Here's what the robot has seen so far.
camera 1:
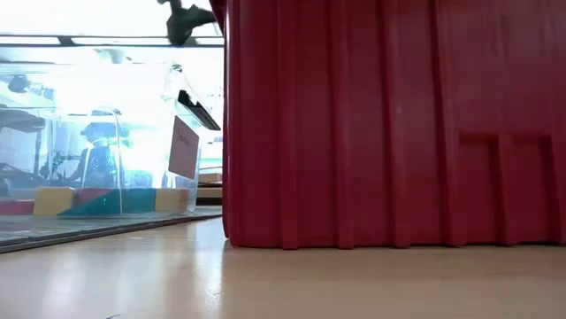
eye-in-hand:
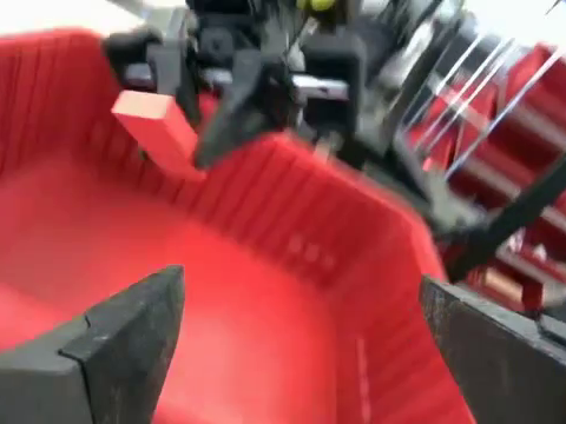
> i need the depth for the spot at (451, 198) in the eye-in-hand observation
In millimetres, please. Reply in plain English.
It's roughly 1337 mm from the lens.
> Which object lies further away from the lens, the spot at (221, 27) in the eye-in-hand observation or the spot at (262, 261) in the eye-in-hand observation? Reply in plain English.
Probably the spot at (262, 261) in the eye-in-hand observation.
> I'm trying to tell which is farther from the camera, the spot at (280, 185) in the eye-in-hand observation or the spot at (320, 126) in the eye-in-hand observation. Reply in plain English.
Farther: the spot at (280, 185) in the eye-in-hand observation
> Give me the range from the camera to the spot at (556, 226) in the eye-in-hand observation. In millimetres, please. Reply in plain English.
Its depth is about 2133 mm.
